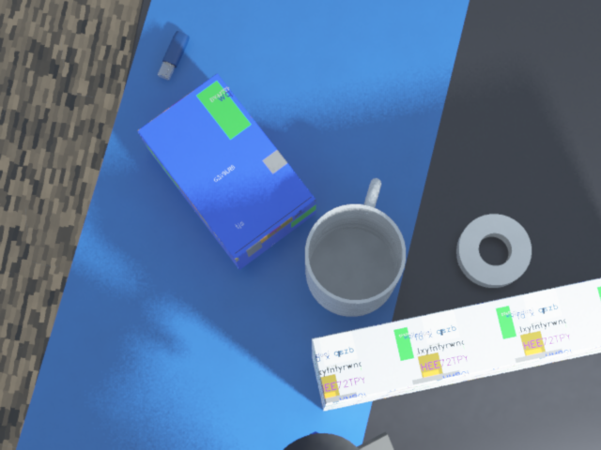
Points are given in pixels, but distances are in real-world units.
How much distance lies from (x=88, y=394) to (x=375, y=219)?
1.052 ft

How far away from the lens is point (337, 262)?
41.25 inches

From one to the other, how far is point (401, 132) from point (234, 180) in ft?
0.607

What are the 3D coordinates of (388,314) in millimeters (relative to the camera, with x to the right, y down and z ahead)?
(85, 87, 1042)

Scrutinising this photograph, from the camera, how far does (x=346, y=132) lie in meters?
1.077

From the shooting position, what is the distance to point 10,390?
6.035 ft

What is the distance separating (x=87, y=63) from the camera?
1952 millimetres

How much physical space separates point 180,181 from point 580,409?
0.435 m

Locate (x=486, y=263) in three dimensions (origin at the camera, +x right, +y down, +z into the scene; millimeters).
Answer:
(178, 37, 1031)

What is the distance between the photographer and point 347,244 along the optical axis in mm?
1051

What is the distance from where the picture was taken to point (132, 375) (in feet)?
3.389

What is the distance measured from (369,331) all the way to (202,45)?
0.398m

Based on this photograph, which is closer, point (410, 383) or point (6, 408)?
point (410, 383)

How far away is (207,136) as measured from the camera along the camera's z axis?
1.013 metres

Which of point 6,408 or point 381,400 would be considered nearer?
point 381,400

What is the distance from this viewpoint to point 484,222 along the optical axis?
3.408 ft

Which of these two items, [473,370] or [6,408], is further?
[6,408]
